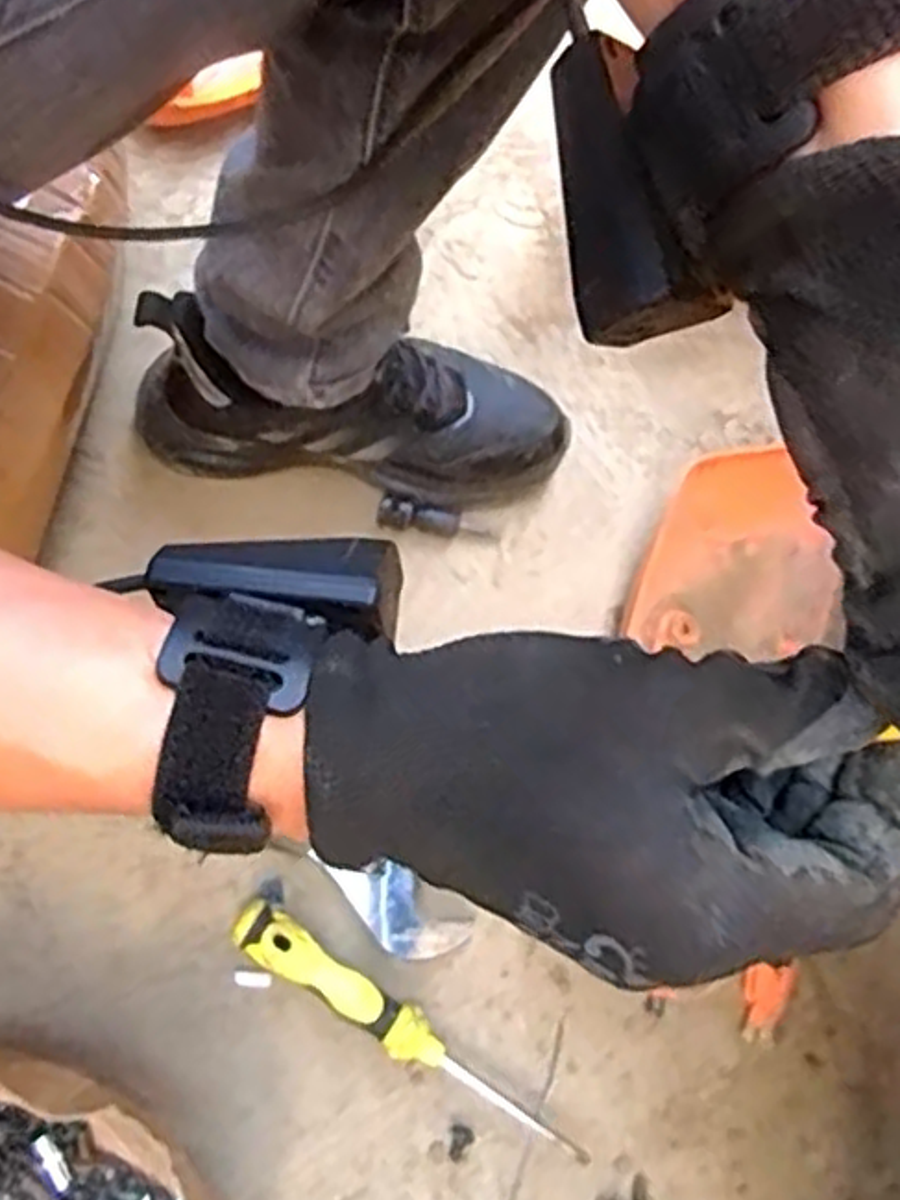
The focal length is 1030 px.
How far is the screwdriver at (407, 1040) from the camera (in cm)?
52.7
